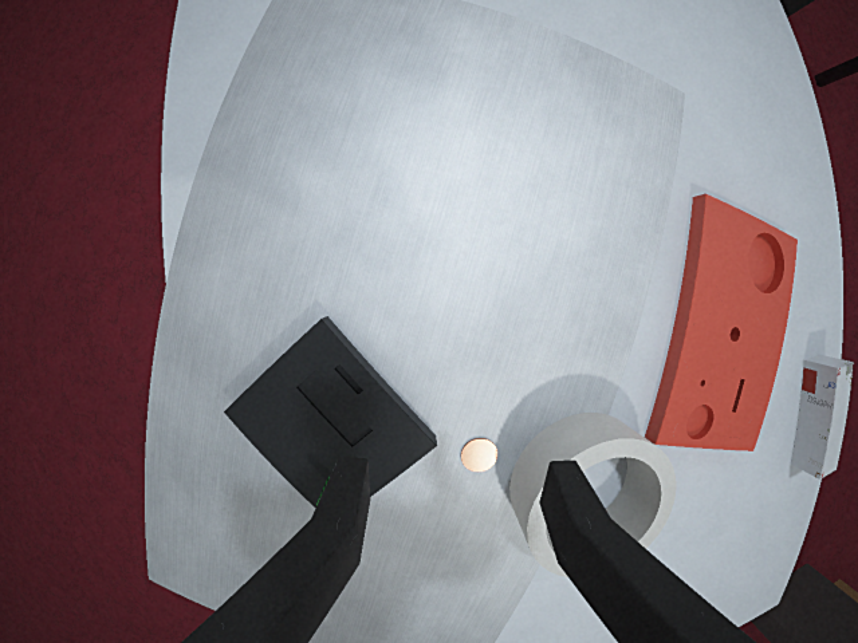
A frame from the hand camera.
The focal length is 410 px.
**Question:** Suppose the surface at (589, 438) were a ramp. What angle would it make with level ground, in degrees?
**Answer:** about 90 deg

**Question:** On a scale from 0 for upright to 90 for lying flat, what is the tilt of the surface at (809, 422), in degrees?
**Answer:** about 0 deg

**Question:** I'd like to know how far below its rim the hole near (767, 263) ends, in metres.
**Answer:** about 0.01m

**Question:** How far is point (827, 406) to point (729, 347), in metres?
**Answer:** about 0.14m

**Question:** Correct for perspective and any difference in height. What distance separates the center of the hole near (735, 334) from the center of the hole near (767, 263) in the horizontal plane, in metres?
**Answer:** about 0.06m

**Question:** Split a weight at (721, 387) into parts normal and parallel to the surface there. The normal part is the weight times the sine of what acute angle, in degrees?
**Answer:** about 90 deg

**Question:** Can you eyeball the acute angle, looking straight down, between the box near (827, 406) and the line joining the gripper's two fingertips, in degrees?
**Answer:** about 81 deg

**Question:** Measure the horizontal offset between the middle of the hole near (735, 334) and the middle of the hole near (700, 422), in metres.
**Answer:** about 0.07m

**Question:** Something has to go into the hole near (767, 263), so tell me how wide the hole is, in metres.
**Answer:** about 0.05m

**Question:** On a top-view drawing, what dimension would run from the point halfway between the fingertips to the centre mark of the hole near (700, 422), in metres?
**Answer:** about 0.19m

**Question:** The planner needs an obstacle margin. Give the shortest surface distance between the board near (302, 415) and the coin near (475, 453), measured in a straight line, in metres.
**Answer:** about 0.02m

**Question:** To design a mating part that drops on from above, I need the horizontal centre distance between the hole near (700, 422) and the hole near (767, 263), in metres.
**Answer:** about 0.13m

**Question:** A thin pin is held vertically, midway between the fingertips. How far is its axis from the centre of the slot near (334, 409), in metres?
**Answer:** about 0.06m

